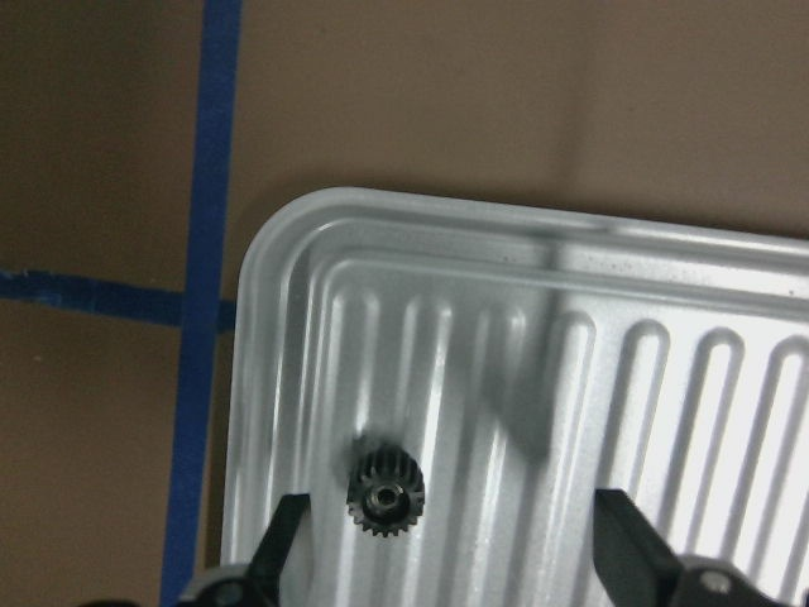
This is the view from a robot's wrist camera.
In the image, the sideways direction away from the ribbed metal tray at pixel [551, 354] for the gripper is left.
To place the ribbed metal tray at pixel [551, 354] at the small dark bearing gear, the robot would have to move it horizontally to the left in the image.
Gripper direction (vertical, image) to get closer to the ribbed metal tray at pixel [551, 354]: up.
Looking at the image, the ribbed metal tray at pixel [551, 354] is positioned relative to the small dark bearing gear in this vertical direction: up.
